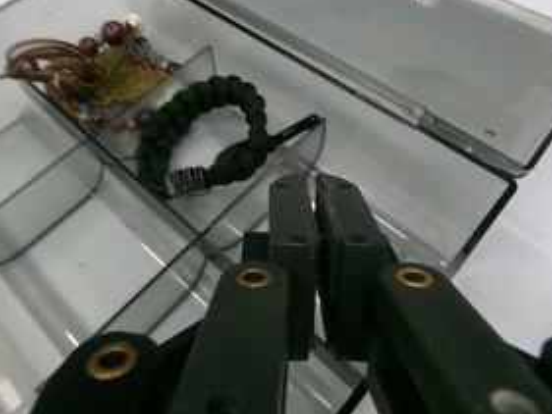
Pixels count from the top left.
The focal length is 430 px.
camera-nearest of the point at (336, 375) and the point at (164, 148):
point at (336, 375)
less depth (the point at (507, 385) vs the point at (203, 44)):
point at (507, 385)
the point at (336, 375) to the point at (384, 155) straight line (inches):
3.3
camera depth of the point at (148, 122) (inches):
6.5
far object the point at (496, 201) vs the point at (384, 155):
point at (384, 155)
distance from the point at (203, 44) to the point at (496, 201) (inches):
4.9
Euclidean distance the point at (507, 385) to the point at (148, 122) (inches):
5.9
